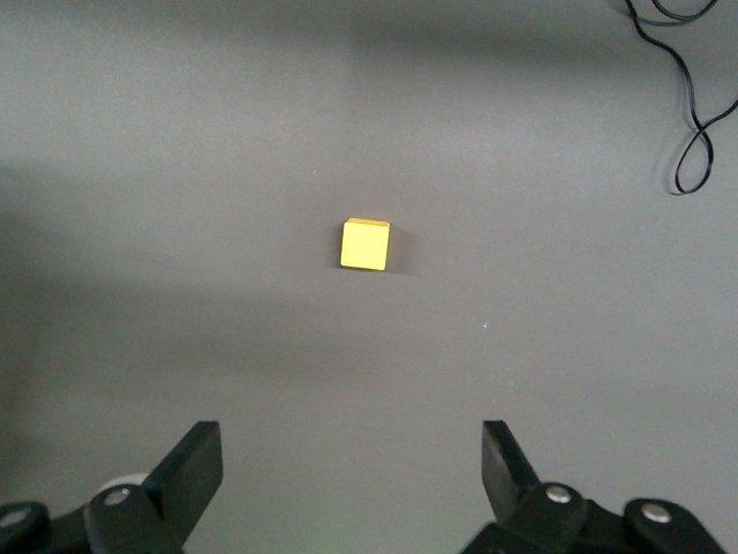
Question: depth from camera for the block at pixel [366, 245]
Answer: 50.3 centimetres

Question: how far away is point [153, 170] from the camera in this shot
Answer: 54.2 centimetres

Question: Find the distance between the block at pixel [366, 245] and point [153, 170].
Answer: 27.9 centimetres

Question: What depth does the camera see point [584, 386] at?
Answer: 57.6 centimetres

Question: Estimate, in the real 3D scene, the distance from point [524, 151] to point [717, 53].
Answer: 23.2 centimetres

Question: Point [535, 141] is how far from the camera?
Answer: 51.8 centimetres

